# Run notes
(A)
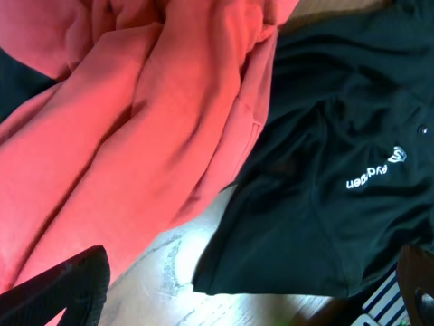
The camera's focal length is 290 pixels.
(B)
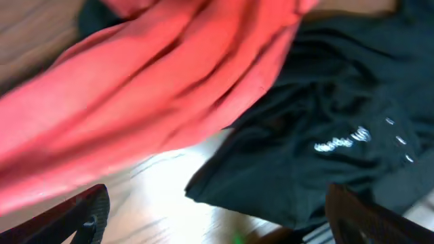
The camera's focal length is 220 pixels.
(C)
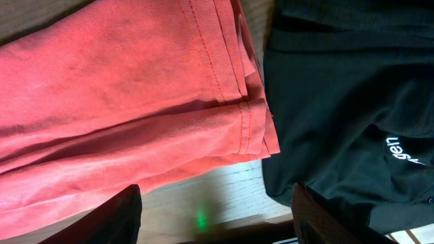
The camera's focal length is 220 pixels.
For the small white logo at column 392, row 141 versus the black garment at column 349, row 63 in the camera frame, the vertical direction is down.
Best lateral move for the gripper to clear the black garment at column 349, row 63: left.
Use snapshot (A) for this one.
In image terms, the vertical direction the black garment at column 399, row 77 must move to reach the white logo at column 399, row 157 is down.
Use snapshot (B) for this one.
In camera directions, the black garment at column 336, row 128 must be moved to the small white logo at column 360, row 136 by 0.036m to the right, 0.010m down and 0.005m forward.
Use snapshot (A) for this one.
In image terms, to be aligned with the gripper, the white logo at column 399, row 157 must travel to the left.
